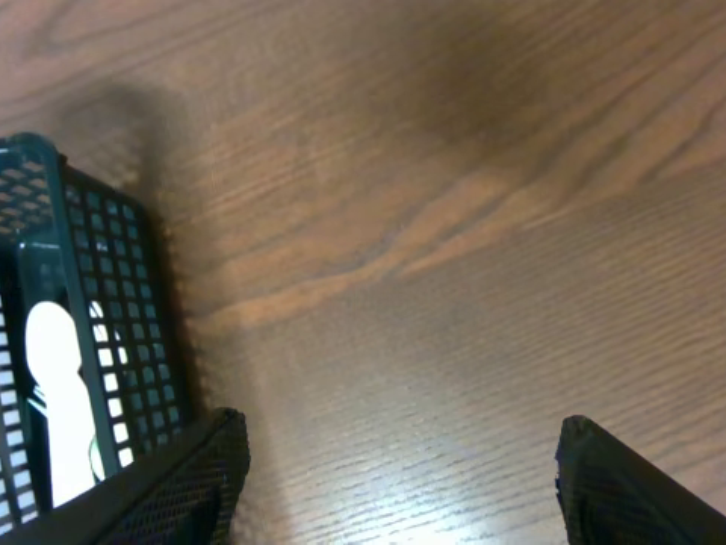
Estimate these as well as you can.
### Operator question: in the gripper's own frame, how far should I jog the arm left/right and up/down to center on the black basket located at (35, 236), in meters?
left: 0.241 meters, down: 0.042 meters

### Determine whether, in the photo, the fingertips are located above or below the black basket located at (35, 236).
below

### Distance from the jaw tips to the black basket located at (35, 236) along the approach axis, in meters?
0.227 meters

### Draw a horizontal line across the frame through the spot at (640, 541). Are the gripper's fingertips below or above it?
above

